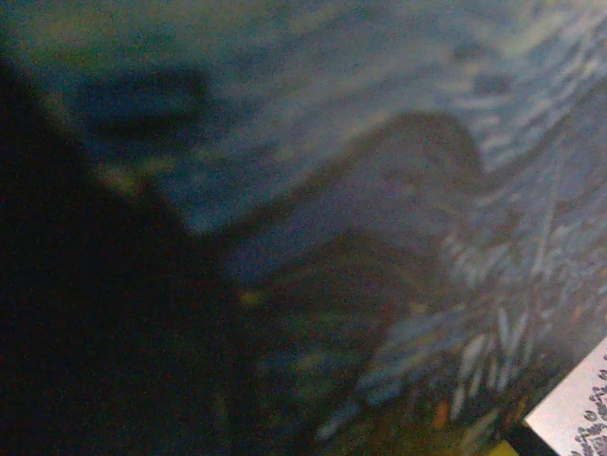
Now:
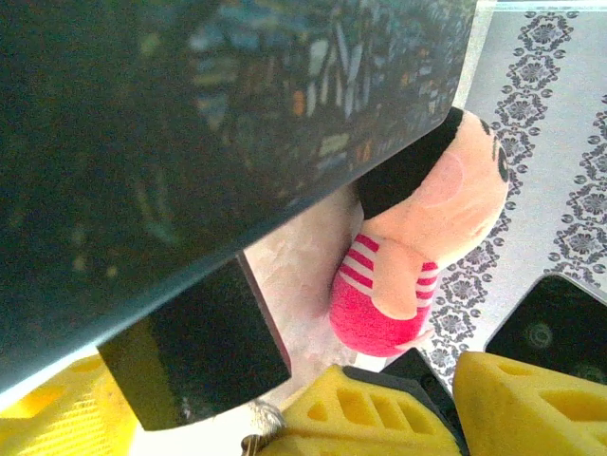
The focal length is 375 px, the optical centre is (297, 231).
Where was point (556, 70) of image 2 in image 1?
out of view
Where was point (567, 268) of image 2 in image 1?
out of view
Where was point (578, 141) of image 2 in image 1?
out of view
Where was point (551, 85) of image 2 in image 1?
out of view
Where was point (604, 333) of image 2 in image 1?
out of view
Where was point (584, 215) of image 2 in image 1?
out of view
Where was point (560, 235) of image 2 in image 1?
out of view
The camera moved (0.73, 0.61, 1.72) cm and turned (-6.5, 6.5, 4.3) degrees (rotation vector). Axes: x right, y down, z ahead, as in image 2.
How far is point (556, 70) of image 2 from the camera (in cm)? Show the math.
Match in image 1: out of view, so can't triangulate
Estimated depth ≈ 56.3 cm
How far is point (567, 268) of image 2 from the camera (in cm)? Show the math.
Match in image 1: out of view, so can't triangulate
Estimated depth ≈ 54.1 cm
